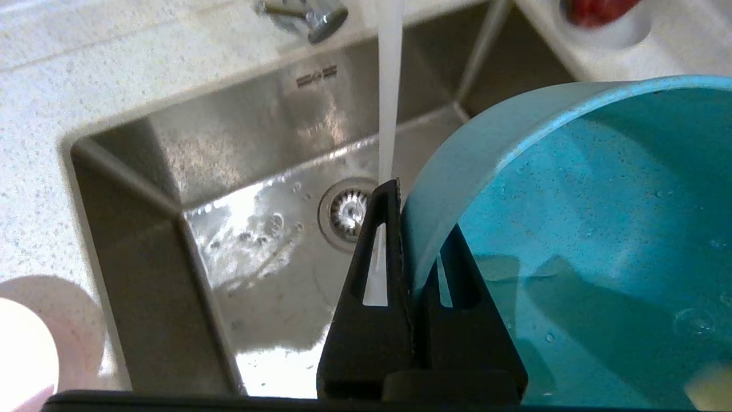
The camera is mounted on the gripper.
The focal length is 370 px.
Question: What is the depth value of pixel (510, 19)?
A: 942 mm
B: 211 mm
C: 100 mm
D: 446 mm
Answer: D

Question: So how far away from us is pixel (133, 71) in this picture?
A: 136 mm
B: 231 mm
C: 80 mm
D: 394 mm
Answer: D

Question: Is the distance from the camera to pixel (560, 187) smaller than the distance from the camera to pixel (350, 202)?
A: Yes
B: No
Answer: A

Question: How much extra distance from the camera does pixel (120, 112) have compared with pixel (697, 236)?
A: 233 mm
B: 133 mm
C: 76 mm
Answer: A

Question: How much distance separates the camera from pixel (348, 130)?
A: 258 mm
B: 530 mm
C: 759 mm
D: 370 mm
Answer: B

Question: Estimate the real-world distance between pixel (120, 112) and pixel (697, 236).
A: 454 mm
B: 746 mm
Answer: A

